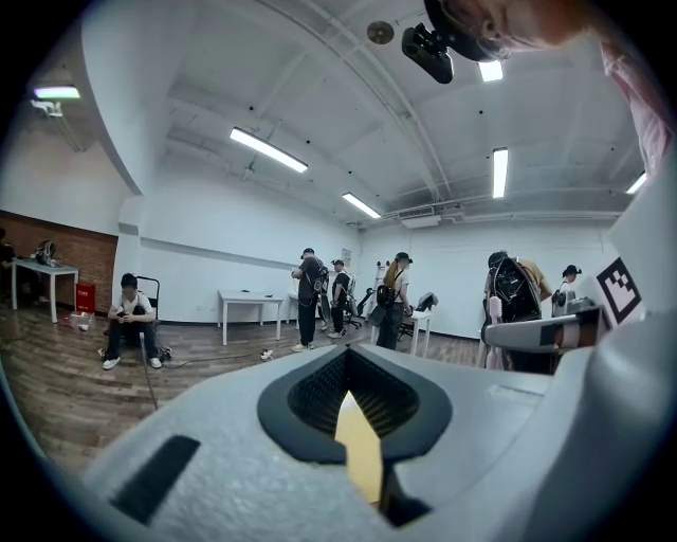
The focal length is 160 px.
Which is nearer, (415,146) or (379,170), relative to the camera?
(415,146)

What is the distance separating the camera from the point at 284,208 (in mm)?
3451

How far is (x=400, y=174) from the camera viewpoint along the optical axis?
283.3 cm

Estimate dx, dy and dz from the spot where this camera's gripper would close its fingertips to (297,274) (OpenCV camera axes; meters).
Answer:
(-0.632, 0.016, 2.171)

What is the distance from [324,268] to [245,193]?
7.626ft

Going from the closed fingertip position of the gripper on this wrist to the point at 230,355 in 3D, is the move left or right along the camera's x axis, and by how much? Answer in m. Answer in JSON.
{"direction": "left", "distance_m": 1.458}

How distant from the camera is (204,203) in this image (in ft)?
7.51

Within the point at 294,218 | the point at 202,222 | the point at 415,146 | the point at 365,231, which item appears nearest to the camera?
the point at 415,146

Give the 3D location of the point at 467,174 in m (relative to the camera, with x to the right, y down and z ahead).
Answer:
(2.522, -1.917, 2.416)

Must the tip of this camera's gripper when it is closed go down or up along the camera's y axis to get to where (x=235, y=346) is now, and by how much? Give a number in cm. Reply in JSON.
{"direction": "down", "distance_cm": 107.2}

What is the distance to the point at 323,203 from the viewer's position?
395.2 cm

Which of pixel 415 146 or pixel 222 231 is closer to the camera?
pixel 415 146

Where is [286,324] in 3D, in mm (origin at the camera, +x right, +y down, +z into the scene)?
(-1246, 1249, 3448)

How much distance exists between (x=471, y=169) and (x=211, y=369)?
506.2 centimetres

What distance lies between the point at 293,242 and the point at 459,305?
415.8 cm

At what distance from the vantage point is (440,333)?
10.847 feet

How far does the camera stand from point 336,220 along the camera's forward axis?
463.0cm

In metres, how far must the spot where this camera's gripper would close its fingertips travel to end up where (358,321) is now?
4.65

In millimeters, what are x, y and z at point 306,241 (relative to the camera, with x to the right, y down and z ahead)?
(-863, -706, 3925)

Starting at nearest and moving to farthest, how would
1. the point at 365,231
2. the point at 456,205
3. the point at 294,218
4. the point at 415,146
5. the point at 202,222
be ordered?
the point at 415,146 < the point at 202,222 < the point at 456,205 < the point at 294,218 < the point at 365,231

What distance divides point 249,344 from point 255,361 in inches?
21.18

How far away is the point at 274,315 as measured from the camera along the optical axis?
3.36 meters

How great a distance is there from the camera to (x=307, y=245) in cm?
395.4

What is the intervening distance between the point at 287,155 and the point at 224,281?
97.82 inches

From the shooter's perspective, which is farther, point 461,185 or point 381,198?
point 381,198

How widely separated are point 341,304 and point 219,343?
2.17 m

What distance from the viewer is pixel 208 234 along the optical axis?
2416mm
